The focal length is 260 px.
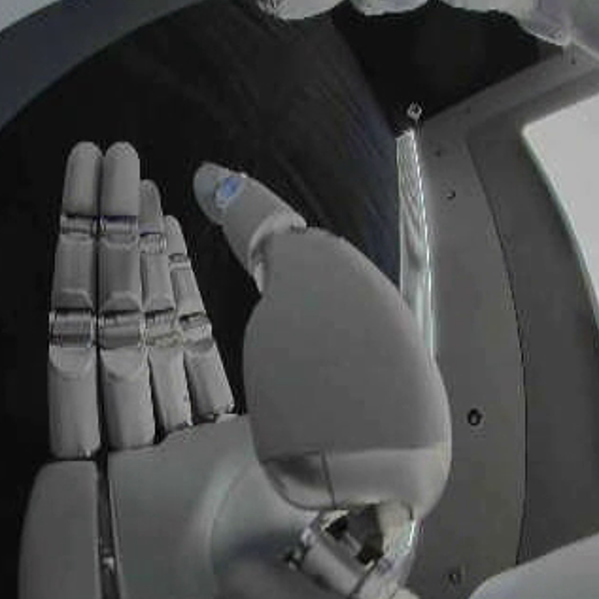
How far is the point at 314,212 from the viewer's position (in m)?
1.156

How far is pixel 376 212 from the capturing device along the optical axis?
74.14 inches

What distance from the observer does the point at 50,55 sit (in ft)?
0.408

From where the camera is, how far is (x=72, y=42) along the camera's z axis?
144 mm
